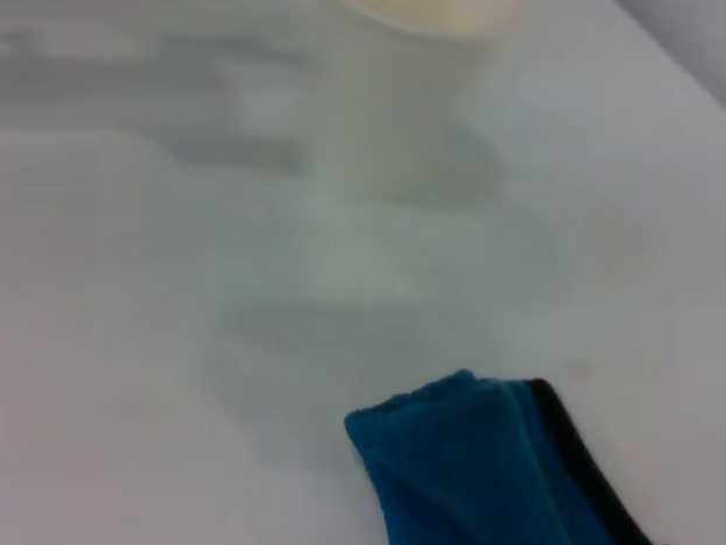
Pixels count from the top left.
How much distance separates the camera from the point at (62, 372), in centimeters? 21.3 centimeters
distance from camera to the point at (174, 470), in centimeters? 20.2 centimeters
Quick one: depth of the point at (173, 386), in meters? 0.217 meters
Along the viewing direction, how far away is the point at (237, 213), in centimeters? 27.0 centimeters
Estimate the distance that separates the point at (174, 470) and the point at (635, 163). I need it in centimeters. 26.7 centimeters
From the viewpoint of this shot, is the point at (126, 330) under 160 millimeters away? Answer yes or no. No
